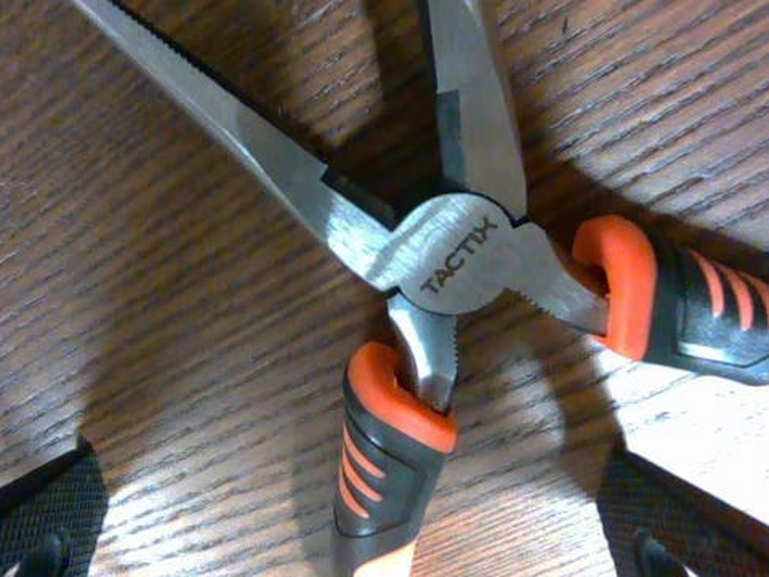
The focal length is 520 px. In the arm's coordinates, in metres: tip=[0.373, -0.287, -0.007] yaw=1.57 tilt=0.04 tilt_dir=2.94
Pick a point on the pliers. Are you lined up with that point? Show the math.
Pliers: pixel (678, 311)
Spot straight below the gripper: (349, 477)
Gap right in the picture ≈ 0.041 m
Gap up in the picture ≈ 0.041 m
Picture right, in the arm's axes = (cos(yaw), sin(yaw)) = (cos(1.57), sin(1.57)) = (0.001, 1.000)
Picture up, in the arm's axes = (-sin(yaw), cos(yaw)) = (-1.000, 0.001)
Move = gap right · picture right + gap up · picture up = 0.041 · (0.001, 1.000) + 0.041 · (-1.000, 0.001) = (-0.041, 0.041) m
Goal = tip + move = (0.373, -0.287) + (-0.041, 0.041) = (0.332, -0.246) m
Distance to move = √((-0.041)² + 0.041²) = 0.058 m
Lined up (within 0.02 m)? 0.058 ≥ 0.02, so no
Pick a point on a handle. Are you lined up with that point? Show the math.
Handle: pixel (399, 438)
Spot straight below the gripper: (349, 477)
Gap right in the picture ≈ 0.007 m
Gap up in the picture ≈ 0.021 m
Picture right, in the arm's axes = (cos(yaw), sin(yaw)) = (cos(1.57), sin(1.57)) = (0.001, 1.000)
Picture up, in the arm's axes = (-sin(yaw), cos(yaw)) = (-1.000, 0.001)
Move = gap right · picture right + gap up · picture up = 0.007 · (0.001, 1.000) + 0.021 · (-1.000, 0.001) = (-0.021, 0.007) m
Goal = tip + move = (0.373, -0.287) + (-0.021, 0.007) = (0.352, -0.280) m
Distance to move = √((-0.021)² + 0.007²) = 0.022 m
Lined up (within 0.02 m)? 0.022 ≥ 0.02, so no
